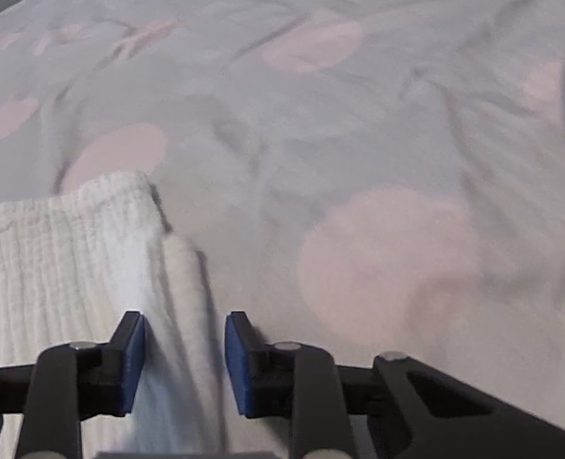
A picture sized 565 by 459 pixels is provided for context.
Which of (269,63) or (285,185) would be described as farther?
(269,63)

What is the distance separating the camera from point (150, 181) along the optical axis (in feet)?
0.78

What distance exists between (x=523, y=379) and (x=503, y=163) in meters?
0.10

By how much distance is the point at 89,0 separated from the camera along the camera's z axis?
1.847 ft

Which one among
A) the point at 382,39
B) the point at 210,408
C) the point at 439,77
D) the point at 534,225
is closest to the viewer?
the point at 210,408

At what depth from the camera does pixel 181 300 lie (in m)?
0.15

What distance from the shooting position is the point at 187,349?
0.463 ft

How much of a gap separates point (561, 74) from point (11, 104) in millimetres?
422

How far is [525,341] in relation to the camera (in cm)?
13.7

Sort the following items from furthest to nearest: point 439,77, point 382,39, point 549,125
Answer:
point 382,39, point 439,77, point 549,125

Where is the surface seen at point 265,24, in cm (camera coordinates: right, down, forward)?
(-0.8, -15.0, 33.6)

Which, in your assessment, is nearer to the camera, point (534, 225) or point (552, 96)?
point (534, 225)

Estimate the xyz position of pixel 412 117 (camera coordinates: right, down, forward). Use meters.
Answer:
(0.063, -0.051, 0.222)

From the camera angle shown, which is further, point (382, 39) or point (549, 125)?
point (382, 39)

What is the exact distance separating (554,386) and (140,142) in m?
0.24

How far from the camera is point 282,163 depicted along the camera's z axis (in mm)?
222

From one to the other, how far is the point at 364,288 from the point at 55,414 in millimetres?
118

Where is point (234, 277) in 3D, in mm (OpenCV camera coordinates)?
(-18, 18, 182)

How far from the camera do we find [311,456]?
0.206 ft

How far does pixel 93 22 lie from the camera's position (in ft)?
1.56

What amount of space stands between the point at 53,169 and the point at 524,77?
277mm

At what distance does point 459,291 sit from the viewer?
0.510 ft

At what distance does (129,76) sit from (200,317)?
0.805 ft
